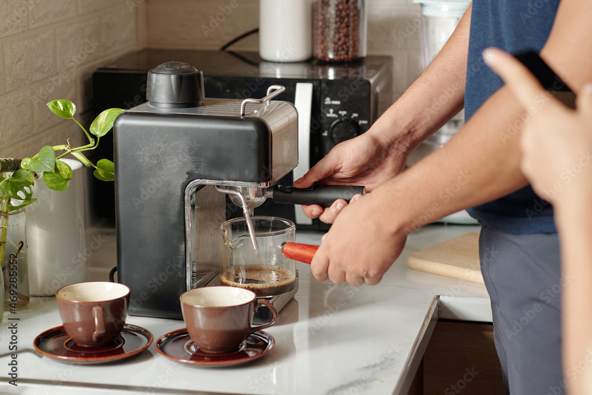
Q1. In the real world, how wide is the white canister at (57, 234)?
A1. ~8 cm

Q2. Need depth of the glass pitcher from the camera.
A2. ~131 cm

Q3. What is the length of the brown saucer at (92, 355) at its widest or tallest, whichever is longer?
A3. ~14 cm

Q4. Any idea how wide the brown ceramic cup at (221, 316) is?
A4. ~8 cm

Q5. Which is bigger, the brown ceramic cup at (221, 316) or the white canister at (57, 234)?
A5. the white canister

